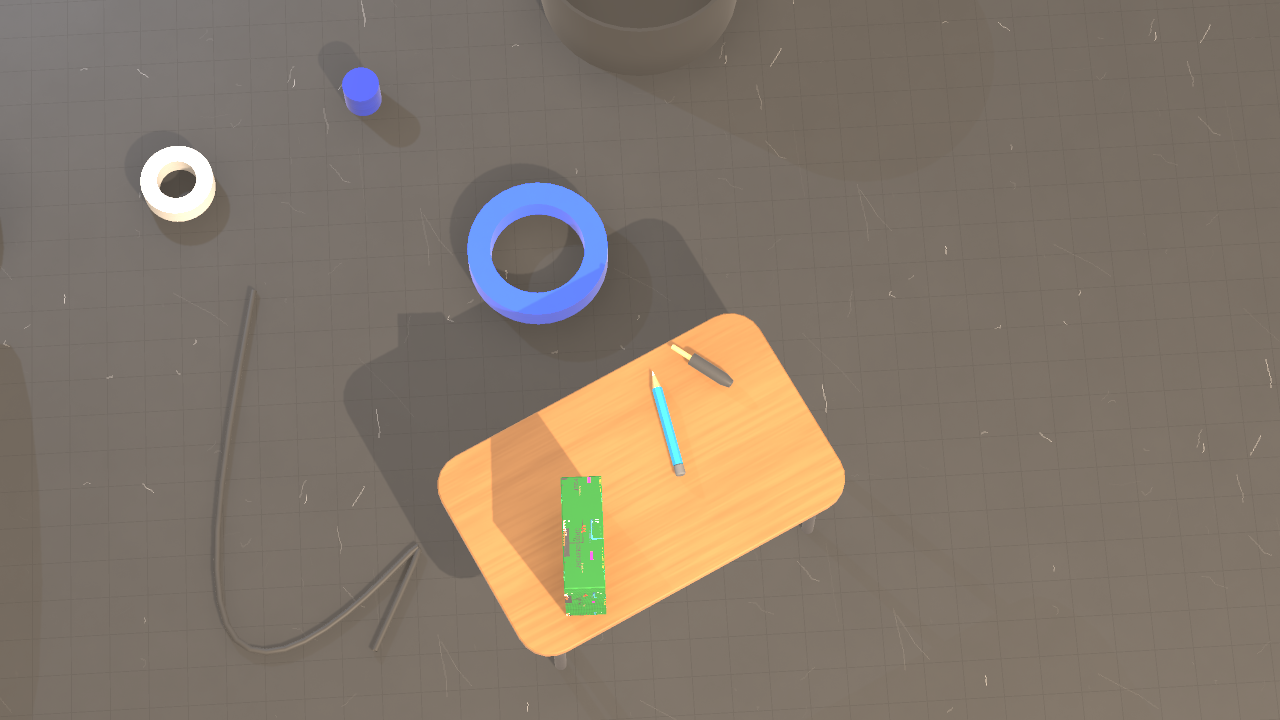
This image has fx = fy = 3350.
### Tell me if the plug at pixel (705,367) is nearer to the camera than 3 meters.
Yes

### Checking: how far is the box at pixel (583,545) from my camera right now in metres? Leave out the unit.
2.43

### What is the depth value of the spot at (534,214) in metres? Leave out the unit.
2.72

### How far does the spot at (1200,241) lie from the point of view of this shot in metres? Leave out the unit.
2.71

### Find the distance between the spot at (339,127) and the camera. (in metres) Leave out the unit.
2.74

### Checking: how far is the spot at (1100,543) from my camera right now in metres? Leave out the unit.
2.63

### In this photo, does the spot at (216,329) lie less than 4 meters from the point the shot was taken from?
Yes

